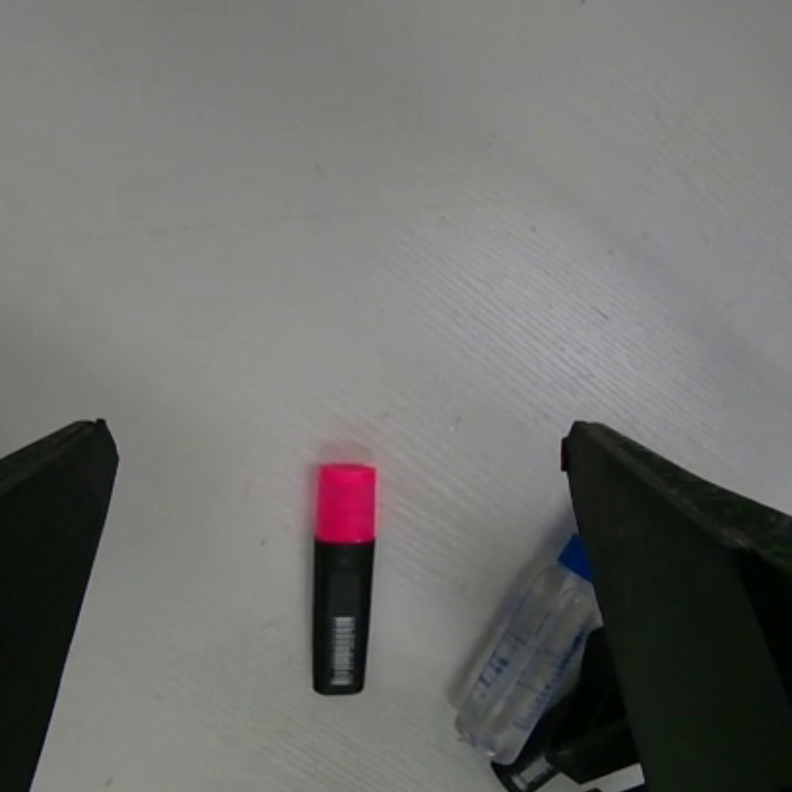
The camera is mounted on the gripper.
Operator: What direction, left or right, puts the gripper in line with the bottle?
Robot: Right
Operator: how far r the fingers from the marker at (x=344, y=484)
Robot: 19.4 centimetres
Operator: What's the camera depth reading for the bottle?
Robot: 35.0 centimetres
